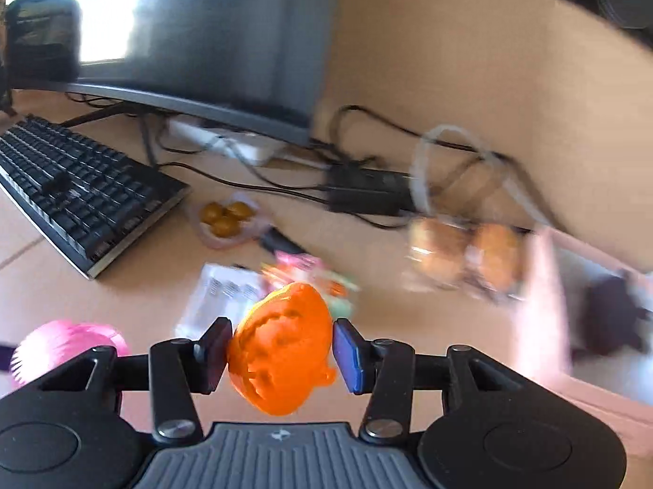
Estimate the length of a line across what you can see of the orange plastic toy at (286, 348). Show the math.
Actual size ≈ 4.2 cm
Edges: (234, 387), (330, 316)
Size in the image = √((330 − 234)² + (387 − 316)²) = 119 px
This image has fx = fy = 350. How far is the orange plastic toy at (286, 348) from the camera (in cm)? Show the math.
Distance = focal length × actual size ÷ size in the image = 350 × 4.2 ÷ 119 = 12.4 cm
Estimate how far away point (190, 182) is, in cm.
40.4
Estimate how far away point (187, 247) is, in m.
0.319
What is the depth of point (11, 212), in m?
0.336
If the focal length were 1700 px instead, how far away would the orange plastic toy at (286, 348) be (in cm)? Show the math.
Distance = focal length × actual size ÷ size in the image = 1700 × 4.2 ÷ 119 = 60.0 cm
